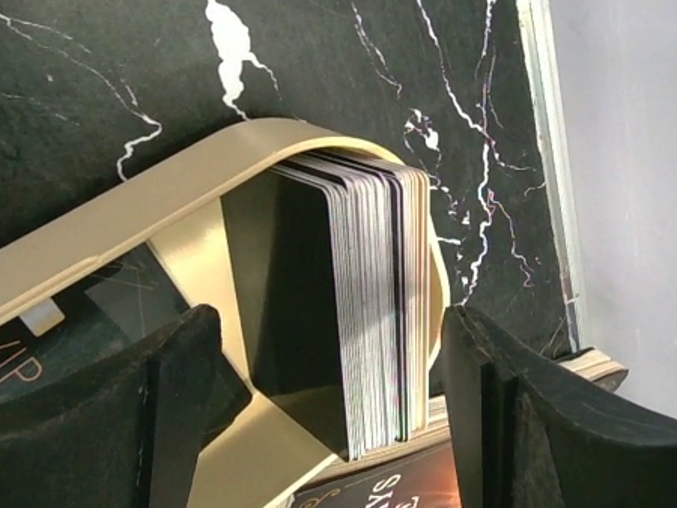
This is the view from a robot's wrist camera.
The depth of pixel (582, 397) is 8.4 cm.
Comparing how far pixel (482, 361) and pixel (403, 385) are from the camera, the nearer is pixel (482, 361).
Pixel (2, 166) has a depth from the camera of 15.3 cm.
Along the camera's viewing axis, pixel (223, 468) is 19.4 cm out.
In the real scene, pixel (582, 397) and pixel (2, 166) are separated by 14.5 cm, point to point.
